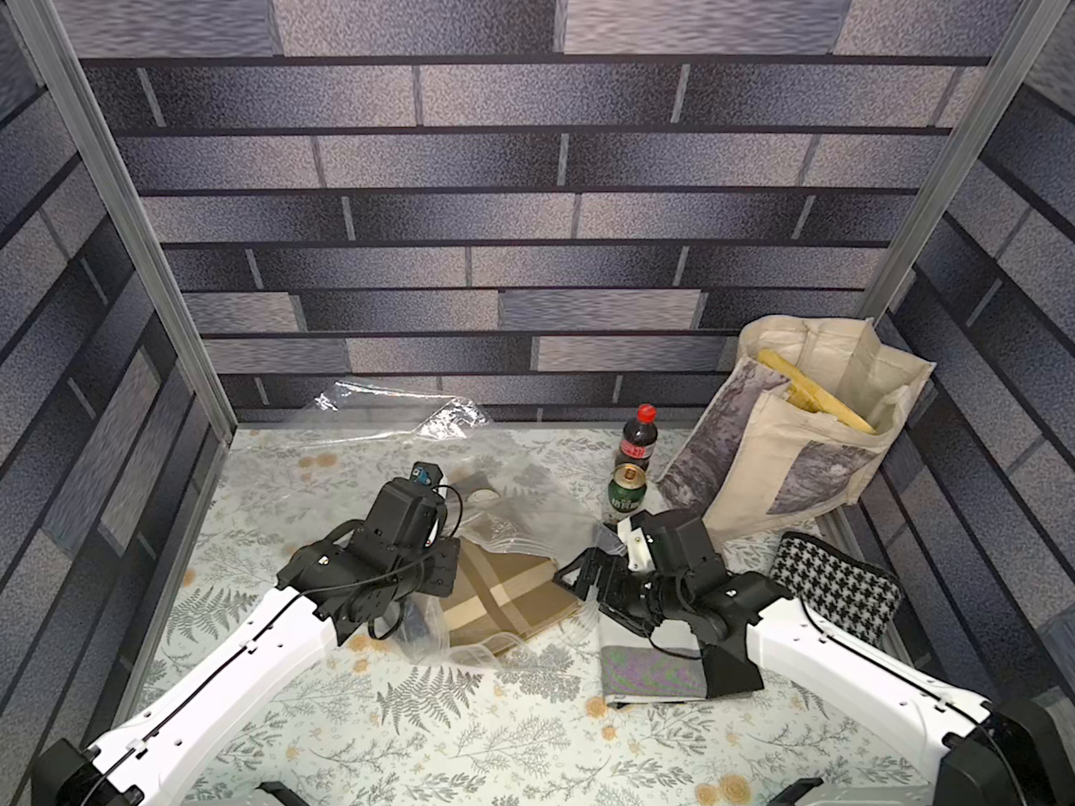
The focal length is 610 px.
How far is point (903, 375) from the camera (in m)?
0.938
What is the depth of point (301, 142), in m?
0.858
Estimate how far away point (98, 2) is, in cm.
72.8
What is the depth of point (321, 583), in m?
0.521
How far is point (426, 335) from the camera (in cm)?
111.3
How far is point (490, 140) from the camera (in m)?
0.860
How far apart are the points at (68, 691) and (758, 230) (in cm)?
121.2
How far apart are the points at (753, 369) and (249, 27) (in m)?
0.818
